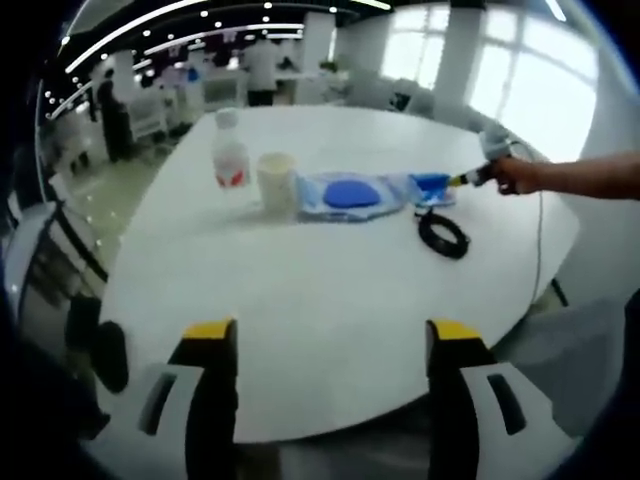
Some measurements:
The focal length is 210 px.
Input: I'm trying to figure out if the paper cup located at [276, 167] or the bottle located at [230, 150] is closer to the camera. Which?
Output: The bottle.
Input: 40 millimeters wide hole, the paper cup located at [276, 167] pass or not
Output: Nope.
